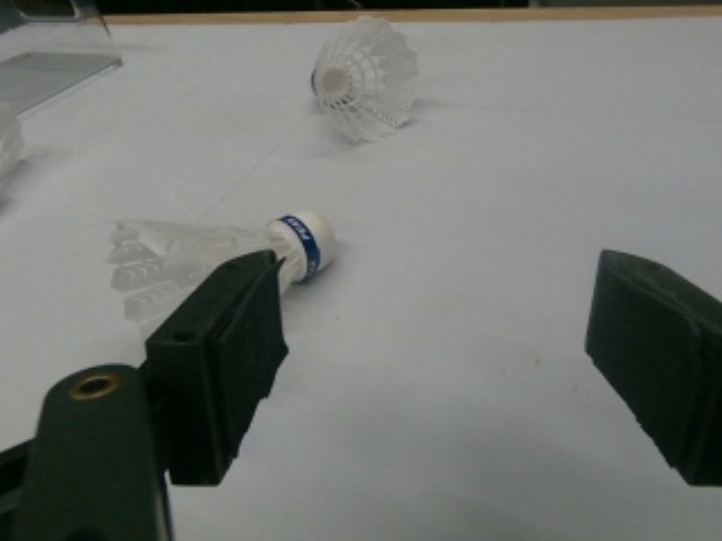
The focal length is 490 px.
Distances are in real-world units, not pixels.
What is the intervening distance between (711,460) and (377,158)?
8.68 inches

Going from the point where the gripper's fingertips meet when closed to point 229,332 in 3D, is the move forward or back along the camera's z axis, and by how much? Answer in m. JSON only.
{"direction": "back", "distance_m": 0.037}

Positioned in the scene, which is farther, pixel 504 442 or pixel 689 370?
pixel 504 442

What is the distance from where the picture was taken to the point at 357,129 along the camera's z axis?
0.289 m

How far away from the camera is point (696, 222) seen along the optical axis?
191 mm

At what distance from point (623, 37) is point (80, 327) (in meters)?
0.377

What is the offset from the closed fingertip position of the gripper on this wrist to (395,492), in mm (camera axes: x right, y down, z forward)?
(-7, 55, 24)

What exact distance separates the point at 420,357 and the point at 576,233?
0.289ft

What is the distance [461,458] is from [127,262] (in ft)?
0.418

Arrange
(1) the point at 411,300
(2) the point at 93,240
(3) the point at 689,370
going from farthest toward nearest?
(2) the point at 93,240, (1) the point at 411,300, (3) the point at 689,370

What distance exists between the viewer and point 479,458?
137mm

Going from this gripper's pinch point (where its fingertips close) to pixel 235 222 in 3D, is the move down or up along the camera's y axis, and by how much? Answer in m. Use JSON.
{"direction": "up", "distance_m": 0.030}

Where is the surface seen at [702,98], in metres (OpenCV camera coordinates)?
(0.191, -0.097, 0.259)

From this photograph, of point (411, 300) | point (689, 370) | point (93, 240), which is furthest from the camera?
point (93, 240)

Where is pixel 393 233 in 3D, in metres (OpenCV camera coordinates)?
(0.015, -0.016, 0.217)

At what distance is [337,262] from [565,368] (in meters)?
0.100

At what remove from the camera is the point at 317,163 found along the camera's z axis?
273mm

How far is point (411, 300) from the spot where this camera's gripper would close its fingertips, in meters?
0.075

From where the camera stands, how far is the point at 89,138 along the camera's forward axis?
349 mm

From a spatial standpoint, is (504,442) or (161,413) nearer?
(161,413)

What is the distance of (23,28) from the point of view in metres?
0.435

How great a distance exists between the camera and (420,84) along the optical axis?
0.327m

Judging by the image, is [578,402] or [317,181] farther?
[317,181]

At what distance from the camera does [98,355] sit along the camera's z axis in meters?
0.195

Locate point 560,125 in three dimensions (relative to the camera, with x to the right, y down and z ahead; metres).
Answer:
(0.109, -0.080, 0.261)

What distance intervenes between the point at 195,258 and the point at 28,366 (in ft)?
0.321

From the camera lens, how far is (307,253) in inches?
7.49
